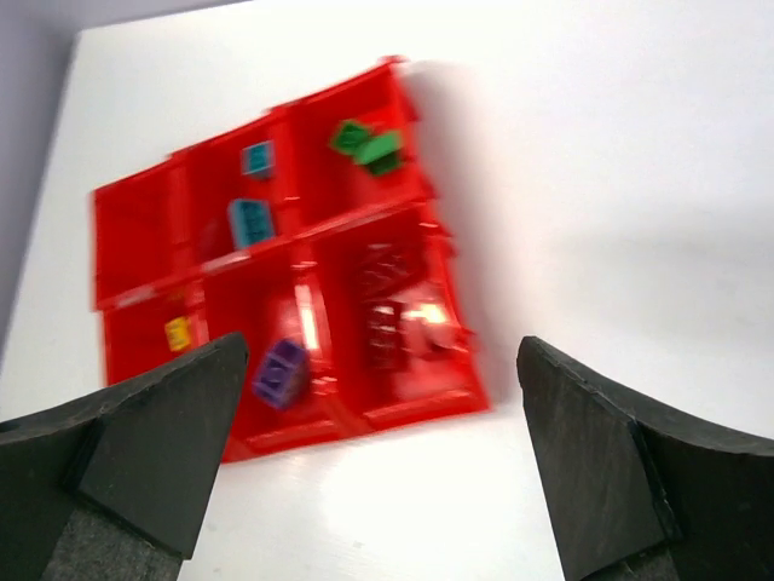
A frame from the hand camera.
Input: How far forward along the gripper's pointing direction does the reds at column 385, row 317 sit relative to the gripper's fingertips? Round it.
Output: 7 inches
